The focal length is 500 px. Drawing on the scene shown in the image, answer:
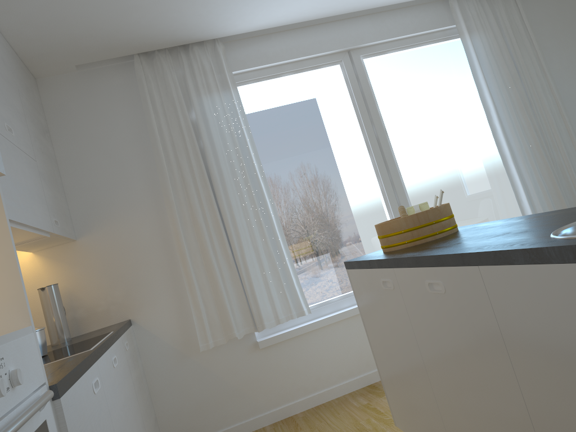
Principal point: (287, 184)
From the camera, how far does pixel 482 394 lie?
5.25 feet

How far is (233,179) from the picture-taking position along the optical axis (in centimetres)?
352

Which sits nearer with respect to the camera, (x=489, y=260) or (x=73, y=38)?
(x=489, y=260)

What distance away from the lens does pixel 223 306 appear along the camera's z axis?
10.9 feet

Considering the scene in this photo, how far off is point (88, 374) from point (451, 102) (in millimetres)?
3473

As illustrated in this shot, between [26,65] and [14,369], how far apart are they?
262cm

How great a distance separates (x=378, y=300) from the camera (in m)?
2.26

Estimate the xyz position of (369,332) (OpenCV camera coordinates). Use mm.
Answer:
(408, 740, 2498)

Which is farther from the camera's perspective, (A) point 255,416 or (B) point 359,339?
(B) point 359,339

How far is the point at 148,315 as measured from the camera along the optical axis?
10.9ft

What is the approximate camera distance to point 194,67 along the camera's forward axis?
11.8ft

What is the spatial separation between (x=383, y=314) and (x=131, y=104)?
2.32 meters

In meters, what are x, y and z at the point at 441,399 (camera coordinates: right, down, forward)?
(0.59, 0.82, 1.90)

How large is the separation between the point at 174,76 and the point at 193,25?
0.41 m

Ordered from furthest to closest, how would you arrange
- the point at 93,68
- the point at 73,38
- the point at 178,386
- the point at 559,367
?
1. the point at 93,68
2. the point at 178,386
3. the point at 73,38
4. the point at 559,367

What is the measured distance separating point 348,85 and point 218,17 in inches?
47.1

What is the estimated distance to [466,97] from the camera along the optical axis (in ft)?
13.8

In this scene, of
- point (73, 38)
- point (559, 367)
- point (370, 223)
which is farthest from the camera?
point (370, 223)

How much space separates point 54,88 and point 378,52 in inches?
97.6

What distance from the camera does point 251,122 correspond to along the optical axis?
379 cm

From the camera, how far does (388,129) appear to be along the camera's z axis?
158 inches

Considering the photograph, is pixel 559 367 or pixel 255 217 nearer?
pixel 559 367

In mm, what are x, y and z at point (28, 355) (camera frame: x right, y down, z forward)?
(-660, 436, 1268)
